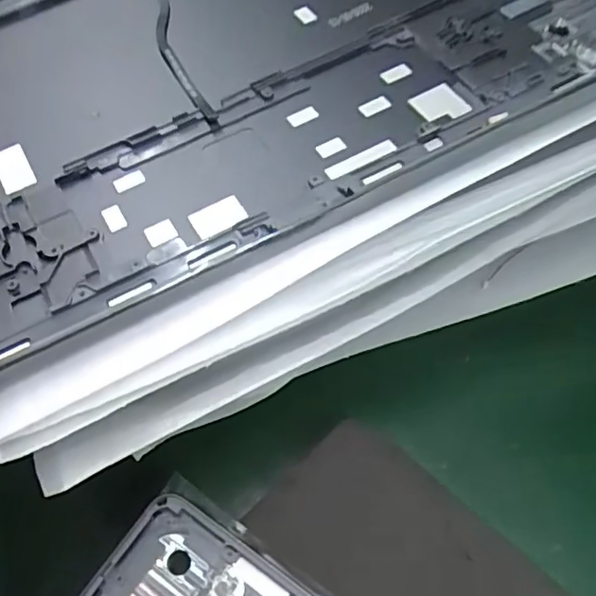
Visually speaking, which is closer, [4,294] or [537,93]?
[4,294]

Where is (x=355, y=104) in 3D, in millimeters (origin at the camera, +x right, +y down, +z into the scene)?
(17, -60, 193)

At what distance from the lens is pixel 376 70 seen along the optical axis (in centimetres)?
20.1

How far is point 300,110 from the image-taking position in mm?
192

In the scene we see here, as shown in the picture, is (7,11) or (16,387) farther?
(7,11)

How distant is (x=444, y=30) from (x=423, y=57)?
14 mm

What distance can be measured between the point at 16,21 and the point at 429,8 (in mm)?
155

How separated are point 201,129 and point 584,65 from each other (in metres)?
0.121

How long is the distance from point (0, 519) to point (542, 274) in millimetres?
232

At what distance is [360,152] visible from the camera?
18.1 centimetres

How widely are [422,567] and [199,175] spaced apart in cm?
13.9

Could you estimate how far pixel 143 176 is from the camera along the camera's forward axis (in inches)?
7.10

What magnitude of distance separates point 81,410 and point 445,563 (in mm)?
118

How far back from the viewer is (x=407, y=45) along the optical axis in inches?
8.07

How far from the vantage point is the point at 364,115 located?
0.192 meters

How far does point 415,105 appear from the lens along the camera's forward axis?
0.193 meters

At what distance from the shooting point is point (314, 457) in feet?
0.630

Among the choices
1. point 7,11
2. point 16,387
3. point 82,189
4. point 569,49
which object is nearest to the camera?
point 16,387

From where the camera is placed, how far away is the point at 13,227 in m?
0.168

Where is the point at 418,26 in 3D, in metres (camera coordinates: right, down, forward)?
(0.039, -0.091, 0.212)

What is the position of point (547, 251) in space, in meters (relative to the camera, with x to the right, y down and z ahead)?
(0.094, -0.016, 0.237)

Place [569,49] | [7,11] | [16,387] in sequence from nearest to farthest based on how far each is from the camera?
[16,387]
[569,49]
[7,11]

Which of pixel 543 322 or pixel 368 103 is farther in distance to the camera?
pixel 543 322
